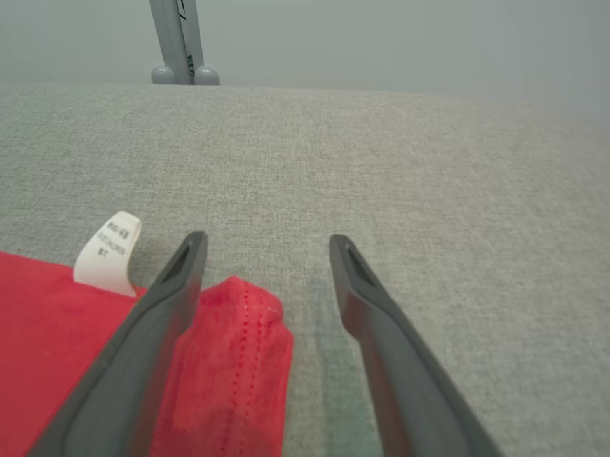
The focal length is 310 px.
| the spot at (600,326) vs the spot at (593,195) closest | The spot at (600,326). |
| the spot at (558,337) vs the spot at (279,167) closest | The spot at (558,337). |
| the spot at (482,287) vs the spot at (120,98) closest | The spot at (482,287). |
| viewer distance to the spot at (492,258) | 145mm. |
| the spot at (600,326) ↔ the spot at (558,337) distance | 22mm. |
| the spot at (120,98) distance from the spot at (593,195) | 302mm. |
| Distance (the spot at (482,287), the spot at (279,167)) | 109mm. |
